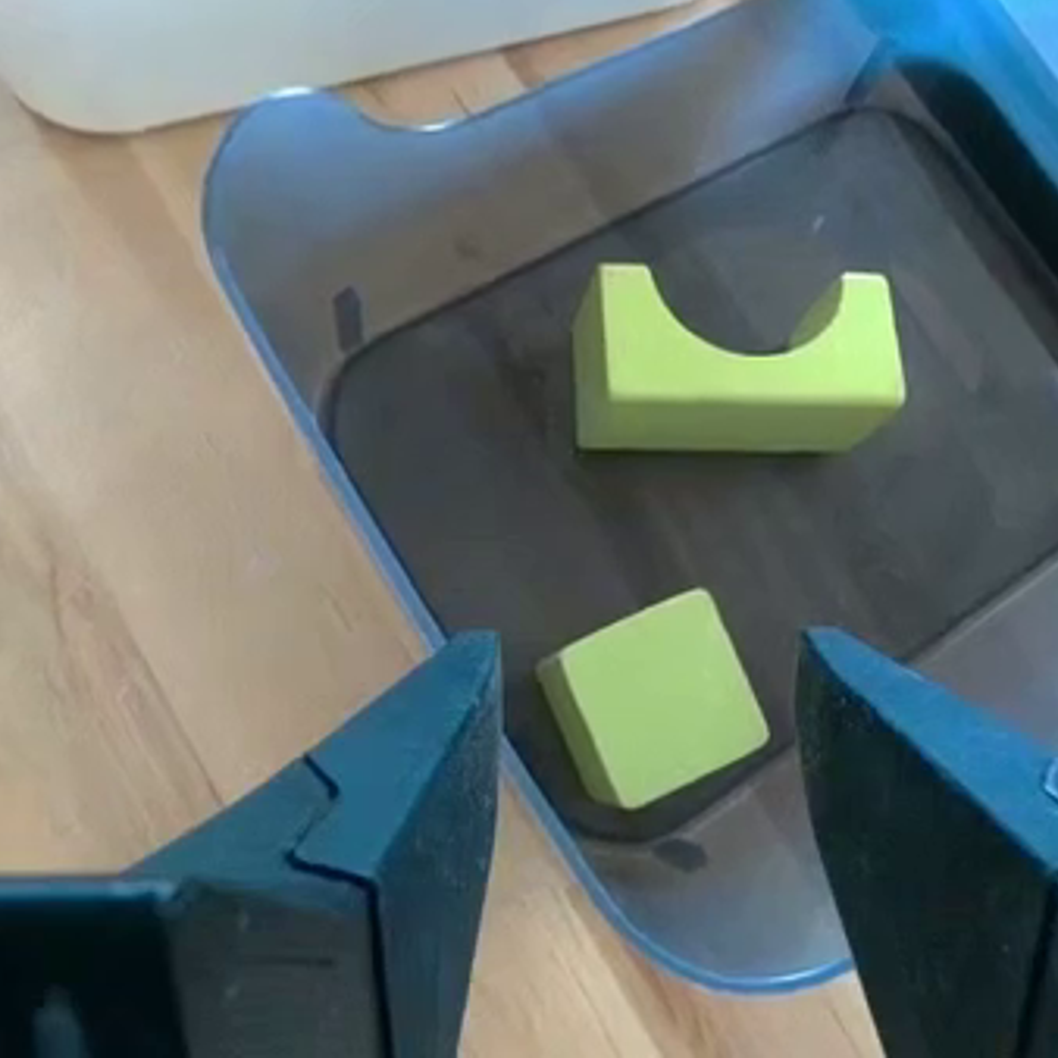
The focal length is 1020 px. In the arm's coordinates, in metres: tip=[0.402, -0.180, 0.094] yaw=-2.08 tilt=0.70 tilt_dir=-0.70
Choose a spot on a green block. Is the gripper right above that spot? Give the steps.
Green block: at (652, 702)
Spot straight below the gripper: (548, 746)
Gap right in the image ≈ 0.016 m
Gap up in the image ≈ 0.007 m
Image right, in the arm's axes = (cos(yaw), sin(yaw)) = (cos(-2.08), sin(-2.08)) = (-0.487, -0.873)
Image up, in the arm's axes = (-sin(yaw), cos(yaw)) = (0.873, -0.487)
Move = gap right × image right + gap up × image up = 0.016 × (-0.487, -0.873) + 0.007 × (0.873, -0.487) = (-0.002, -0.017) m
Target = tip + move = (0.402, -0.180) + (-0.002, -0.017) = (0.400, -0.197) m
Distance to move = √((-0.002)² + (-0.017)²) = 0.017 m
Lined up (within 0.02 m)? 0.017 < 0.02, so yes
